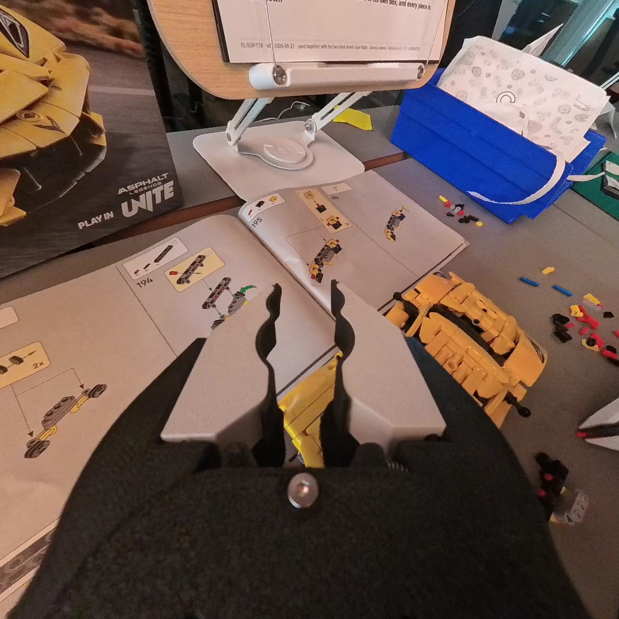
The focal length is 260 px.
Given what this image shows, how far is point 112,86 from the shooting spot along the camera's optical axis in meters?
0.189

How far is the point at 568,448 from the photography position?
23.5cm

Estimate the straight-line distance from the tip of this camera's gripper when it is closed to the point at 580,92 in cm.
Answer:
59.9

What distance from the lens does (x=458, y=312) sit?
0.244 meters

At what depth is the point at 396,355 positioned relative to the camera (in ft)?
0.284

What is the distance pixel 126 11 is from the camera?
0.567ft

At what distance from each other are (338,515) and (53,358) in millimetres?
236

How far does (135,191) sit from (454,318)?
31.7cm

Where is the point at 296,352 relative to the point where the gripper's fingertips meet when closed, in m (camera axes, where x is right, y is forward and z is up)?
(-0.011, 0.065, -0.050)

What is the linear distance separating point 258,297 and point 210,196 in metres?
0.258

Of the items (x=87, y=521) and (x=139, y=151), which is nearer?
(x=87, y=521)

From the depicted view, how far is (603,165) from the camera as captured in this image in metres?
0.671

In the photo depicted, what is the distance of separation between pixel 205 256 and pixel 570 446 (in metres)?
0.380

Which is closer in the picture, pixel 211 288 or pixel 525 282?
pixel 211 288

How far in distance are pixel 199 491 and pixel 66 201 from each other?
0.267 meters

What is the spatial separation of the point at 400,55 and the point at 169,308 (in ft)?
1.171

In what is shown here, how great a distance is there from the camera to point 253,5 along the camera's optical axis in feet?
0.623

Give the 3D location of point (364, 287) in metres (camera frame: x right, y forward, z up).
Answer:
(0.058, 0.272, 0.023)

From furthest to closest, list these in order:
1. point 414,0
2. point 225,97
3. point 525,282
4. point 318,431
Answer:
point 525,282, point 414,0, point 225,97, point 318,431

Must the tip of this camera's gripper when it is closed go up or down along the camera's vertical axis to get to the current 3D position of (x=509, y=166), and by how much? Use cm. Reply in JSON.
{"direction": "up", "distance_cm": 19.4}

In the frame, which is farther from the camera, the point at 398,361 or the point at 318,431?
the point at 318,431

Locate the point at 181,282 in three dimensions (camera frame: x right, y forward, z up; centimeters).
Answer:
(-11.5, 23.5, 2.4)

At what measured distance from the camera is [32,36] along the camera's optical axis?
0.495 feet

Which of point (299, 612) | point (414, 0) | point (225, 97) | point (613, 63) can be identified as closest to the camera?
point (299, 612)

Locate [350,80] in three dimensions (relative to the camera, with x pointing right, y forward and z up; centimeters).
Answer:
(3.9, 24.4, 21.5)

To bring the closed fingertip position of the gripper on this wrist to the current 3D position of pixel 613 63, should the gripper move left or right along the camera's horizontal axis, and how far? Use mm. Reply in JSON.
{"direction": "right", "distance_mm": 2325}

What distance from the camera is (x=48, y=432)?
0.539 ft
